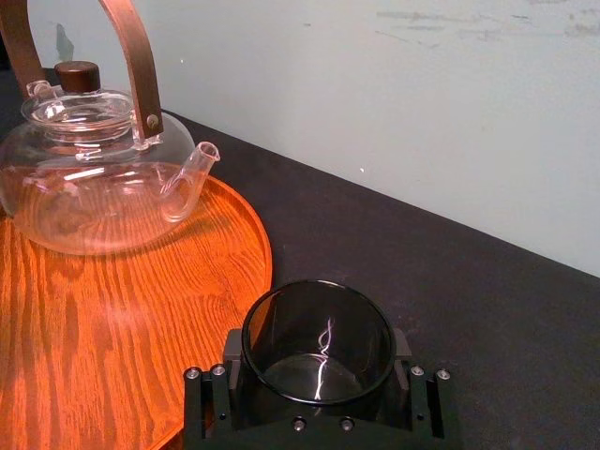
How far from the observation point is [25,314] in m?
0.223

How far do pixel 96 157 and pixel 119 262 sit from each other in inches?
3.00

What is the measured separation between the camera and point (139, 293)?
0.795ft

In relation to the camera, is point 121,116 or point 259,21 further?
point 259,21

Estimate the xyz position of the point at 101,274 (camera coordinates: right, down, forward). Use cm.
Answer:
(-14.0, 3.0, 25.5)

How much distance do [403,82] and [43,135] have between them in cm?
28.7

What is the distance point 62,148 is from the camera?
24.0 cm

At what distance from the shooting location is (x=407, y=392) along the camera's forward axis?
148mm

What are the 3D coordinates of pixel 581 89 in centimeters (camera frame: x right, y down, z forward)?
(19.8, -10.0, 25.9)

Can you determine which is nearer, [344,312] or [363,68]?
[344,312]

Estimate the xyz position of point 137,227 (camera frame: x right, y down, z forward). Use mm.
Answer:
(-116, -2, 258)

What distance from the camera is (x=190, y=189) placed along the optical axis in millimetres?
260

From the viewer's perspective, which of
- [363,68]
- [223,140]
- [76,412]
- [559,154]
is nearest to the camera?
[76,412]

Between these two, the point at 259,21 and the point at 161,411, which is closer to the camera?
the point at 161,411

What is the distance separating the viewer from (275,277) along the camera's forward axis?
10.51 inches

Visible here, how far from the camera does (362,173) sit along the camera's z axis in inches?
15.61

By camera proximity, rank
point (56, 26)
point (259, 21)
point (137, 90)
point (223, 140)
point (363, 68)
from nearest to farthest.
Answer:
point (137, 90), point (363, 68), point (259, 21), point (223, 140), point (56, 26)

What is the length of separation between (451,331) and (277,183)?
224mm

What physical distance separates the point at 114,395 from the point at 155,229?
0.118 metres

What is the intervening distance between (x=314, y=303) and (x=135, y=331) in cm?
11.2

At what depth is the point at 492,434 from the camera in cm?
18.3

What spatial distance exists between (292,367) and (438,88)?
0.259m

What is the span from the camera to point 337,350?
19.6 centimetres
